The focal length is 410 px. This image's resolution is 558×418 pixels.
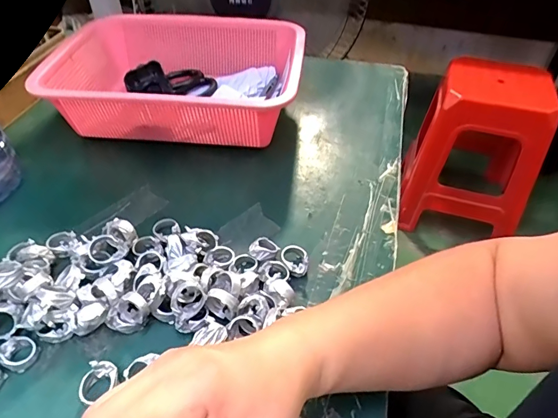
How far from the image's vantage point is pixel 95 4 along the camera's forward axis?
56.3 centimetres

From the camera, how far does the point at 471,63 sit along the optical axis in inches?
48.18

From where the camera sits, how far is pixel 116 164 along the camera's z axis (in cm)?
47.8

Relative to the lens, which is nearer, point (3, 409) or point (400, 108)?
point (3, 409)

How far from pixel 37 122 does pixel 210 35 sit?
0.256 meters

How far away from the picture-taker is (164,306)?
12.92 inches

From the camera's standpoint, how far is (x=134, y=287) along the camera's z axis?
34.4 cm

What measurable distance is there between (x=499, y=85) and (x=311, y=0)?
749 millimetres

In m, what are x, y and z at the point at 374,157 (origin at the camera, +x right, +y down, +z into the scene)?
(0.112, -0.060, 0.481)

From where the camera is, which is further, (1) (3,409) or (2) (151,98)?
(2) (151,98)

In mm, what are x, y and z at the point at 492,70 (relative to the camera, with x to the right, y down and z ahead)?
(640, -418, 1238)

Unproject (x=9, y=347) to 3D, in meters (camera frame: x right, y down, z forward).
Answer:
(-0.205, 0.106, 0.310)

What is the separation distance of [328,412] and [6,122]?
0.510 metres

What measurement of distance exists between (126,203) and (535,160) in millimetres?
1177

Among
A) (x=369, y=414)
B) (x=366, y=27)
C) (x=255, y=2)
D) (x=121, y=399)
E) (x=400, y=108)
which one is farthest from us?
(x=366, y=27)

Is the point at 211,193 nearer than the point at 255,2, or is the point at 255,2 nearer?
the point at 211,193

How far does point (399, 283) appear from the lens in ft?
0.985

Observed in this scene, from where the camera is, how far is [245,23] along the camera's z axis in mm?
553

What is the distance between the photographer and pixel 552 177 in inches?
63.15

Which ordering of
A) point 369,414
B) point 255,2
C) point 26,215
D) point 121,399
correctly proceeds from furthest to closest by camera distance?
point 255,2
point 26,215
point 369,414
point 121,399

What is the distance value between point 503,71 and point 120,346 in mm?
1339

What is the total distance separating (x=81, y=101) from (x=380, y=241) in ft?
1.153

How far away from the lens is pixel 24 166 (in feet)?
1.537
